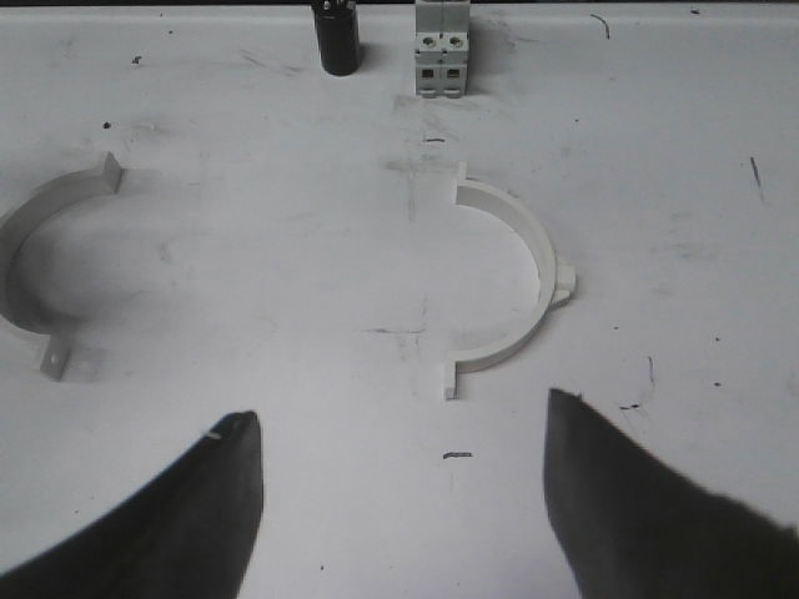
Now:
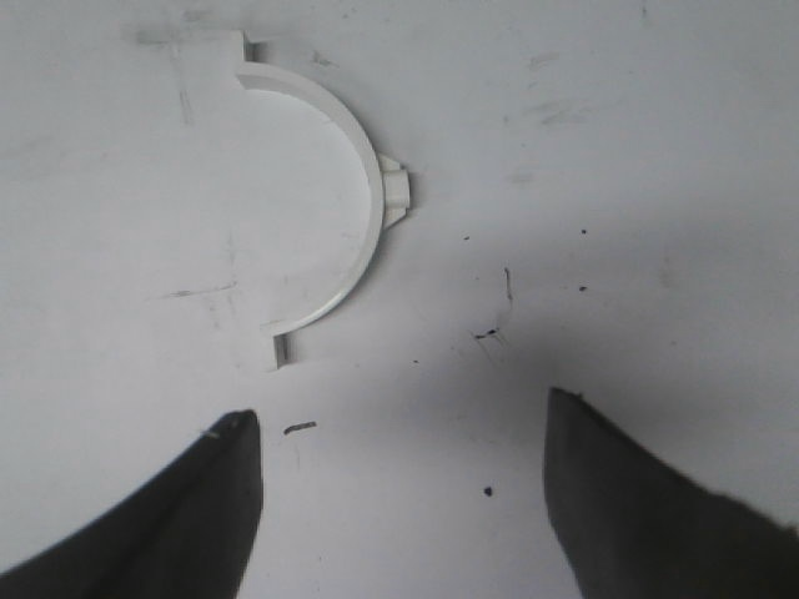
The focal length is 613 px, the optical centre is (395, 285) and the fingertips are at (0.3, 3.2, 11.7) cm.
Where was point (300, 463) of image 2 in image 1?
[453, 484]
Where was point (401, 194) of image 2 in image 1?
[569, 280]
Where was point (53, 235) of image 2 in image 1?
[296, 275]
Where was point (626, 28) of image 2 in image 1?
[747, 204]
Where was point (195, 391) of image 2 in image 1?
[375, 407]
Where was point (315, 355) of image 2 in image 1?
[479, 396]
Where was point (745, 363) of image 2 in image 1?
out of view
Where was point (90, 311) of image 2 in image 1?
[309, 332]
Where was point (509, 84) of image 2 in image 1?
[655, 227]
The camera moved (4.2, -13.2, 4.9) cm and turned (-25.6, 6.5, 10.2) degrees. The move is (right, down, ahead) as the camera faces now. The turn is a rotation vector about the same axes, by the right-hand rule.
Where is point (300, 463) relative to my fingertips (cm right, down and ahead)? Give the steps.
Same point in image 1: (453, 484)
Lens distortion: small
Without the rotation = (453, 484) rotated by (25.6, -6.5, -10.2) degrees = (390, 197)
Shift in y = 197 - 463 = -266 px
Pixels from centre = 197 - 285 = -88 px
Depth = (focal length * move down - pixels from centre * move ahead) / shift = (613 * (-13.2) - (-88) * 4.9) / (-266) = (-8091.6 - (-431.2)) / (-266) = -7660.4 / (-266) = 28.8 cm
Right of the camera = (x - centre x) * depth / focal length = (300 - 395) * 28.8 / 613 = -4.5 cm
Down from the camera = (y - centre y) * depth / focal length = (463 - 285) * 28.8 / 613 = 8.4 cm
Offset = (right, down, depth) - fingertips = (-4.5, 8.4, 28.8) - (0.3, 3.2, 11.7) = (-4.8, 5.2, 17.1) cm
Between the fingers? no
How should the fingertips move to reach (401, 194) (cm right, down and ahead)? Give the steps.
Same point in image 1: (569, 280)
Lens distortion: small
Without the rotation = (569, 280) rotated by (25.6, -6.5, -10.2) degrees = (481, -39)
Shift in y = -39 - 194 = -233 px
Pixels from centre = -39 - 285 = -324 px
Depth = (focal length * move down - pixels from centre * move ahead) / shift = (613 * (-13.2) - (-324) * 4.9) / (-233) = (-8091.6 - (-1587.6)) / (-233) = -6504 / (-233) = 27.9 cm
Right of the camera = (x - centre x) * depth / focal length = (401 - 395) * 27.9 / 613 = 0.3 cm
Down from the camera = (y - centre y) * depth / focal length = (194 - 285) * 27.9 / 613 = -4.1 cm
Offset = (right, down, depth) - fingertips = (0.3, -4.1, 27.9) - (0.3, 3.2, 11.7) = (0.0, -7.3, 16.2) cm
Between the fingers? no
